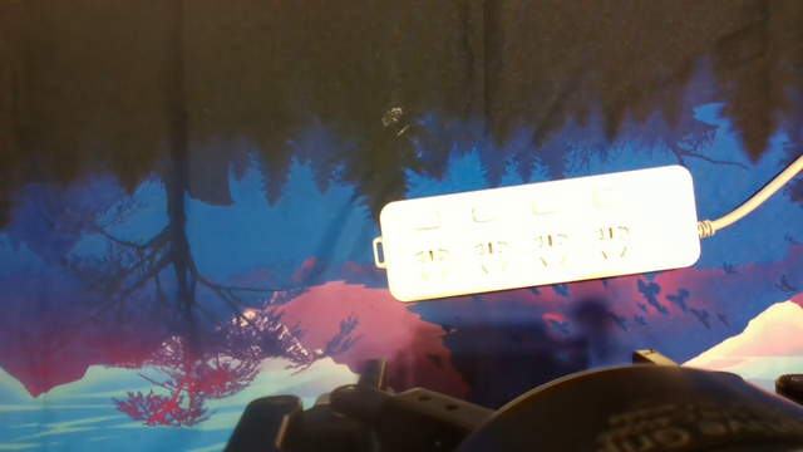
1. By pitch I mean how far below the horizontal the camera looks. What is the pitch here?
89 deg
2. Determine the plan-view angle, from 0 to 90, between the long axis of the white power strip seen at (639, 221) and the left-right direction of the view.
7 deg
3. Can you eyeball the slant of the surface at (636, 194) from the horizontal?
3 deg
